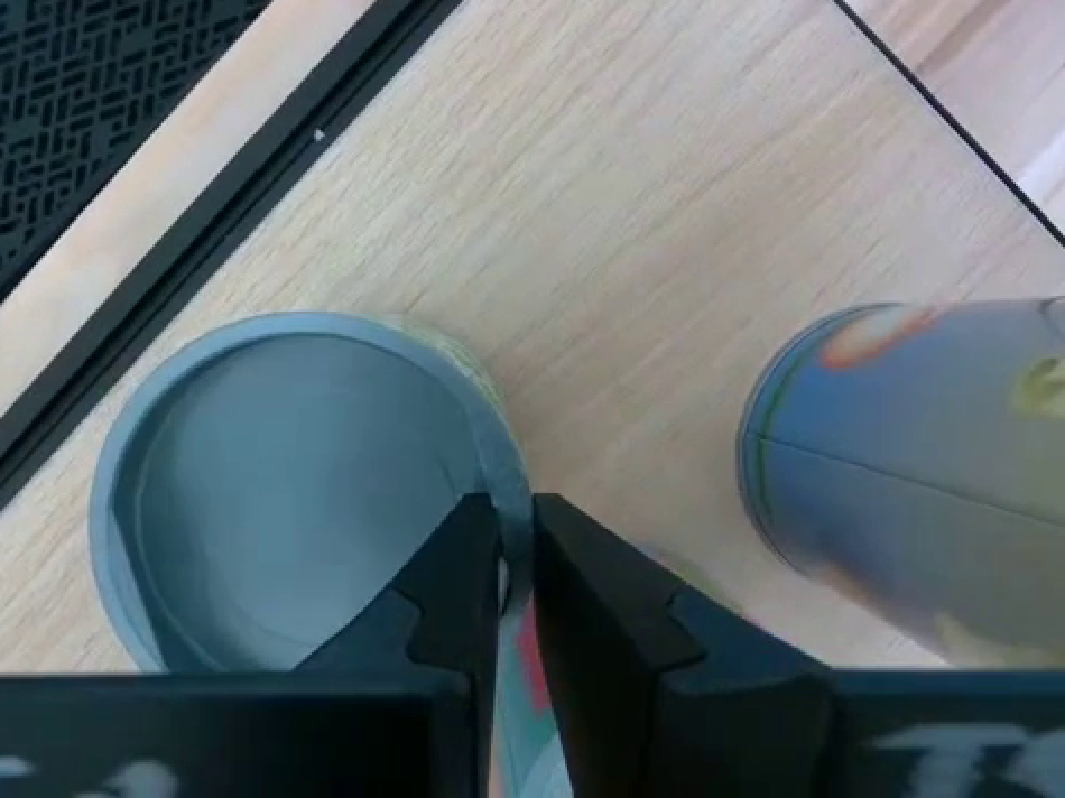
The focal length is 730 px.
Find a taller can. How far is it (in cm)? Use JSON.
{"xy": [954, 471], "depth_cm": 10.4}
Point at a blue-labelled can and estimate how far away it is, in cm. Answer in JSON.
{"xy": [292, 485], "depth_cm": 11.9}
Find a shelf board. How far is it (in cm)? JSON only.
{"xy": [660, 261], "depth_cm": 15.9}
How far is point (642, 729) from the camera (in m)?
0.062
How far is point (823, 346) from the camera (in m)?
0.153
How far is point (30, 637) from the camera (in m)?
0.159
